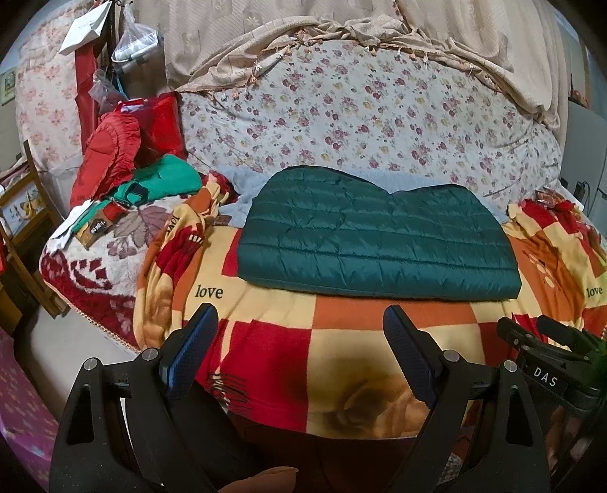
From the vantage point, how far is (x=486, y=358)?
22.7 centimetres

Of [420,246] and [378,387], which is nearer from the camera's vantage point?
[378,387]

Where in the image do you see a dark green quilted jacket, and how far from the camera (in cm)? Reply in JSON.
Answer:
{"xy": [375, 239], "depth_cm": 29.1}

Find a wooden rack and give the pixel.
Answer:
[23,213]

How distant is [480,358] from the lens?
0.229m

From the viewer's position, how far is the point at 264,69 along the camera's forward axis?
22.42 inches

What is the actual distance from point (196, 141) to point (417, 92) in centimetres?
74.0

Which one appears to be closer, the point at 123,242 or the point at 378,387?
the point at 378,387

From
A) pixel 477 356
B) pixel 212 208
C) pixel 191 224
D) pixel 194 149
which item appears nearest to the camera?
pixel 477 356

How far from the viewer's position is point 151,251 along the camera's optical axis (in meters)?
0.387

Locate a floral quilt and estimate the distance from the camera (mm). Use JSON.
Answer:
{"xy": [359, 114], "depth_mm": 586}

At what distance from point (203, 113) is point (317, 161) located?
45.0cm

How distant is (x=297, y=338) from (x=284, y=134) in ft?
1.940

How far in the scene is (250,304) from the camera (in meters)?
0.322

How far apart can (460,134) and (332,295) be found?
66.8 centimetres

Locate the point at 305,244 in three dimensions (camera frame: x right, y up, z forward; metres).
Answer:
(0.006, 0.006, 0.300)

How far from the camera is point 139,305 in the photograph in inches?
12.32

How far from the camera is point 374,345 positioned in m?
0.273

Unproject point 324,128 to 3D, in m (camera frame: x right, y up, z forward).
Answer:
(0.071, 0.351, 0.620)

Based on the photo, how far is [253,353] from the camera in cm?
27.2
